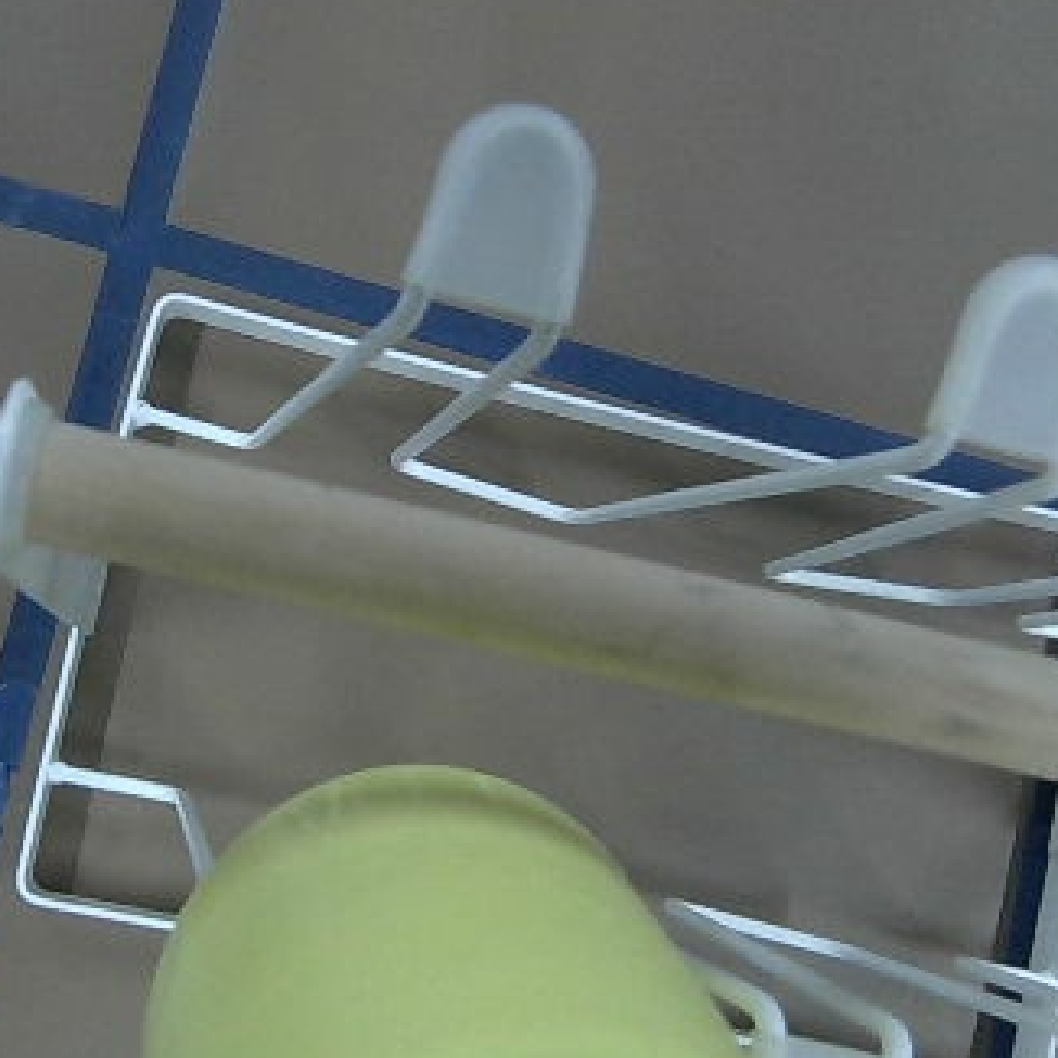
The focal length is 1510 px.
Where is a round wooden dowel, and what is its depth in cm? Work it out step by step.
Position in the image: (135, 506)
Edges: (713, 699), (741, 585)
Size in pixels = √((741 − 713)² + (699 − 585)²) = 117 px
Actual size ≈ 1.3 cm
Distance = focal length × actual size / size in pixels = 1510 × 1.3 / 117 = 16.8 cm
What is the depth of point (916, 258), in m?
0.355
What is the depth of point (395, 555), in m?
0.158
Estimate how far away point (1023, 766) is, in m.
0.171
